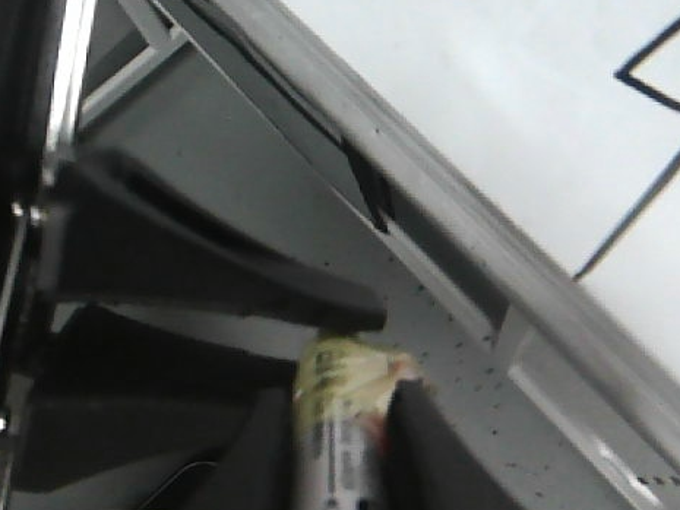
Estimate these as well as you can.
Q1. How far off is the surface at (559, 485) from whoever took this picture? Answer in centimetres.
A1. Approx. 101.3 cm.

Q2. What's the range from the camera to the marker at (337, 497)? Answer in centimetres.
A2. Approx. 9.1 cm.

Q3. What's nearer the camera in this picture, the surface at (573, 491) or the surface at (363, 27)?
A3. The surface at (363, 27).

Q4. What's the z-distance of the surface at (145, 22) from the camera? Answer in centimetres.
A4. Approx. 119.4 cm.

Q5. Give me the direct distance from the marker at (337, 497) to the surface at (573, 491). Answer in centimetres.
A5. Approx. 101.7 cm.

Q6. Which is farther from the spot the photo was taken from, the surface at (641, 418) or the surface at (246, 389)?
A6. The surface at (641, 418).

Q7. What depth would a depth sensor at the camera report for the surface at (633, 367)? Answer in centimetres.
A7. Approx. 21.2 cm.

Q8. How much is the distance from the surface at (633, 367) to the surface at (641, 418)? Answer in centimetres.
A8. Approx. 1.5 cm.

